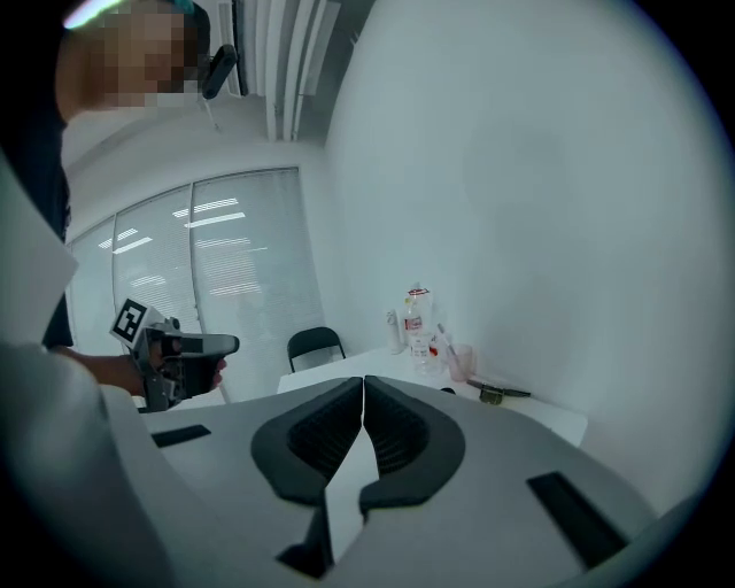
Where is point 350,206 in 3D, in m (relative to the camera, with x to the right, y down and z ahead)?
(-0.091, -0.610, 1.165)

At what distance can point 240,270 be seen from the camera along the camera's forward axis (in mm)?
1360

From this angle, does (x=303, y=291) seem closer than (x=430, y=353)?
No

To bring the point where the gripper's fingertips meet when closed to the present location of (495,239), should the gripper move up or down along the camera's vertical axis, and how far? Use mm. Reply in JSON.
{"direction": "up", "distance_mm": 178}

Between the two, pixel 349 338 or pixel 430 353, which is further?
pixel 349 338

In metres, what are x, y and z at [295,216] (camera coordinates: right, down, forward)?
(-0.654, -0.723, 1.535)

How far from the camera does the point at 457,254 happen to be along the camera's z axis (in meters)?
0.465

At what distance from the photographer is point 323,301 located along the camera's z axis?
1.562 metres

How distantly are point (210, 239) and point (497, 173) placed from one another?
78.05 inches

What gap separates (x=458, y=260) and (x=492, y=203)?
0.588ft

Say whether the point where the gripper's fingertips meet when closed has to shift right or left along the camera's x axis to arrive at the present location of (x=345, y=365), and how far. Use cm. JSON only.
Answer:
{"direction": "left", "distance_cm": 7.5}

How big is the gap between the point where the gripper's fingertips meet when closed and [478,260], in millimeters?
450

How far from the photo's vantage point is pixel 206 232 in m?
1.241

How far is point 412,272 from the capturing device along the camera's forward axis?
26.69 inches

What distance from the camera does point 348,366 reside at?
0.722m

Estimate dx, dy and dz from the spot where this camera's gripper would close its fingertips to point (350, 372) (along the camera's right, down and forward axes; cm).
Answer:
(-4.5, 27.8, 56.0)

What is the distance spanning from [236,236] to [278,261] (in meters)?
0.480

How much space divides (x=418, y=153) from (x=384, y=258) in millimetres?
496

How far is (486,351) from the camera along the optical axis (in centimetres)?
41.5

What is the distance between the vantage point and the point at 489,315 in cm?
39.6

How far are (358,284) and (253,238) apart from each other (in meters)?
1.082

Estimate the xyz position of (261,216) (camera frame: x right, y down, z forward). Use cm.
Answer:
(-96.6, -70.8, 142.6)

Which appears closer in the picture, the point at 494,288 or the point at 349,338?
the point at 494,288

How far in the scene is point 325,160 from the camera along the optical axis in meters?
1.618

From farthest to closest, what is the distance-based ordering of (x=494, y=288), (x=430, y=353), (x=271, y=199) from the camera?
(x=271, y=199), (x=430, y=353), (x=494, y=288)

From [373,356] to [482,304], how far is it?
530 millimetres

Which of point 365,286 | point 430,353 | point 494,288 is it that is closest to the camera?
point 494,288
